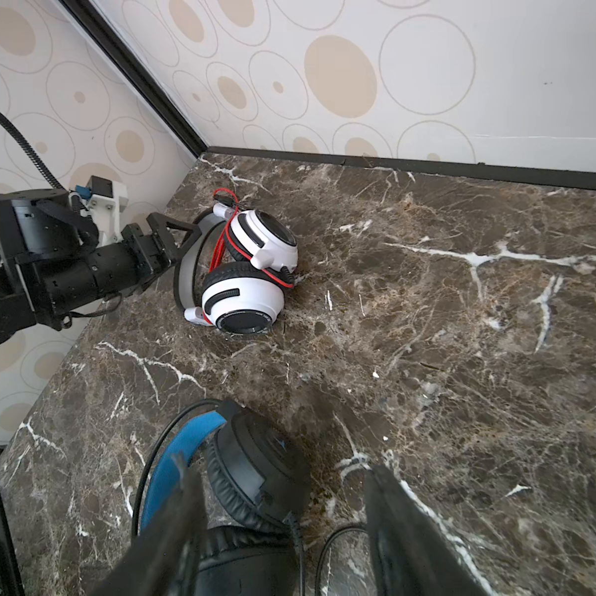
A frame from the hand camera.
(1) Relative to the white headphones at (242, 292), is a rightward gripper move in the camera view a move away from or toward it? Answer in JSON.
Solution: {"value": "away from"}
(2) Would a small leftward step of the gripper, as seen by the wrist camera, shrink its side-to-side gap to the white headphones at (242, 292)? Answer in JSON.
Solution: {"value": "yes"}
